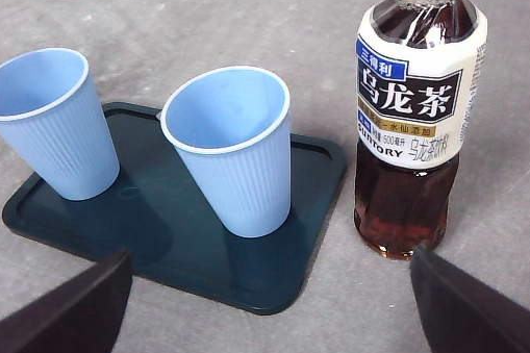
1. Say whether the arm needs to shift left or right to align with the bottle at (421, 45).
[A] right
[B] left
A
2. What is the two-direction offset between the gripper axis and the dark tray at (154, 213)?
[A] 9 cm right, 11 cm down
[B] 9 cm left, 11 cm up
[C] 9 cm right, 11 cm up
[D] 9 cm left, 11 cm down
D
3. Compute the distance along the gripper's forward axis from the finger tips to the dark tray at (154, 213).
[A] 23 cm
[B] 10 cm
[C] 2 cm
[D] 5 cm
A
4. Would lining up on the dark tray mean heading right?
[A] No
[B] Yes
A
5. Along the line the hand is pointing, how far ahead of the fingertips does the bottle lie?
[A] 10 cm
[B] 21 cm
A
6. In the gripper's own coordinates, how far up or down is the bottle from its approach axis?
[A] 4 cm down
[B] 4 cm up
B
